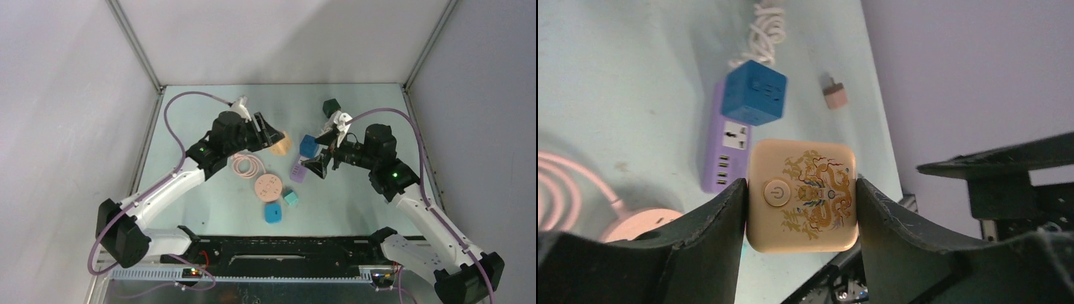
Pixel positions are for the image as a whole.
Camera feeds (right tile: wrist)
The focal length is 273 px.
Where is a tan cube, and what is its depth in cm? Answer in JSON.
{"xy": [803, 215], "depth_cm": 13.1}
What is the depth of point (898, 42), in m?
0.71
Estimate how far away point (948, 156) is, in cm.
70.4
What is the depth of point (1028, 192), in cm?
22.1
